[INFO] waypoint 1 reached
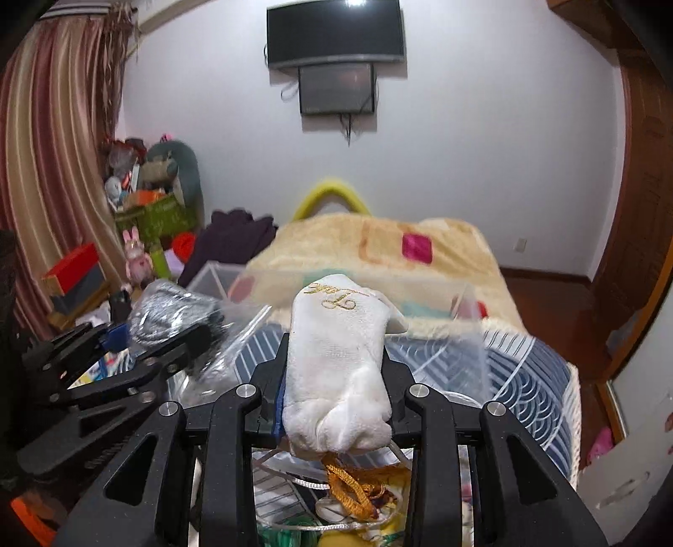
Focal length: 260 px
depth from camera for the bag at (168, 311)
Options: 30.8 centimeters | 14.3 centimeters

14.3 centimeters

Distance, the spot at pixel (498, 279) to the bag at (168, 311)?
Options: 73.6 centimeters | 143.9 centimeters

73.6 centimeters

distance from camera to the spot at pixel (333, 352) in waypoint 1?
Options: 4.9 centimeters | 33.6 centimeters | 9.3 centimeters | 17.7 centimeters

9.3 centimeters

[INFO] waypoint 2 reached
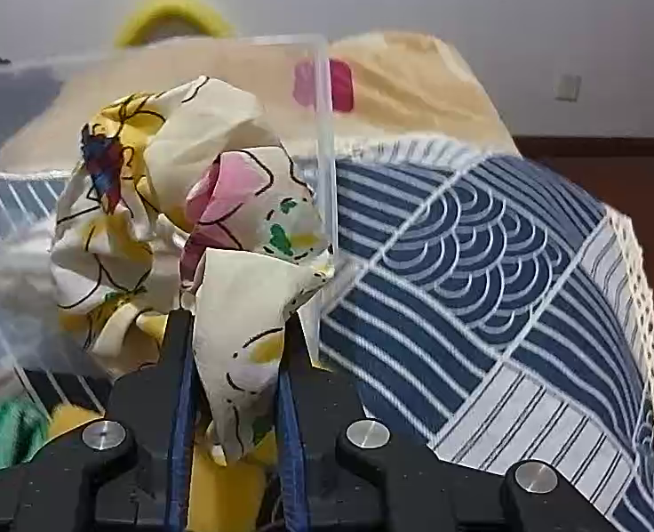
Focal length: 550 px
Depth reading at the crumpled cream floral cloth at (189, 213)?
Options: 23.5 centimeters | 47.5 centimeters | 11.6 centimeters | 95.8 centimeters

11.6 centimeters

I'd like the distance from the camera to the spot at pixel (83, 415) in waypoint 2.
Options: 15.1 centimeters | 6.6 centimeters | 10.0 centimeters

15.1 centimeters

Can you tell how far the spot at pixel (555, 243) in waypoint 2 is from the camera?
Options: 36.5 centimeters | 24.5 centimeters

24.5 centimeters

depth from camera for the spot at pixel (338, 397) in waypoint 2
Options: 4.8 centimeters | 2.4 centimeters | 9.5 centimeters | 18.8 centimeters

9.5 centimeters

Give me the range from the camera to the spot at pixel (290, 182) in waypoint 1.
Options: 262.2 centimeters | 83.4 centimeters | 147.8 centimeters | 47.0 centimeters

147.8 centimeters

